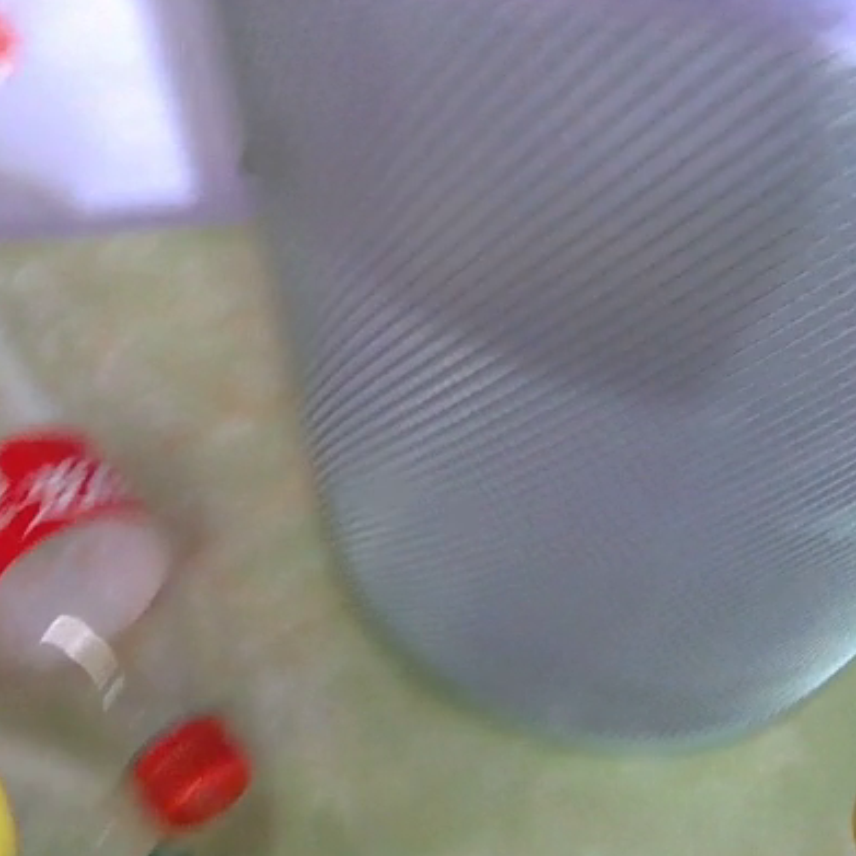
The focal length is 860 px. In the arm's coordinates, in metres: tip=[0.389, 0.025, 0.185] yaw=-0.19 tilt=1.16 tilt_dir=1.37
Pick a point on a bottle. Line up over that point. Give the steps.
Bottle: pixel (55, 554)
Going straight down, the gripper lands: below the image
Error right in the image ~ -0.106 m
Error up in the image ~ 0.112 m
Image right, in the arm's axes = (cos(yaw), sin(yaw)) = (cos(-0.19), sin(-0.19)) = (0.982, -0.189)
Image up, in the arm's axes = (-sin(yaw), cos(yaw)) = (0.189, 0.982)
Move = error right * image right + error up * image up = -0.106 * (0.982, -0.189) + 0.112 * (0.189, 0.982) = (-0.083, 0.130) m
New position = tip + move = (0.389, 0.025) + (-0.083, 0.130) = (0.306, 0.155) m
Length of the move = sqrt((-0.083)**2 + 0.130**2) = 0.154 m
Lined up before the move (within 0.02 m)? 0.154 >= 0.02, so no
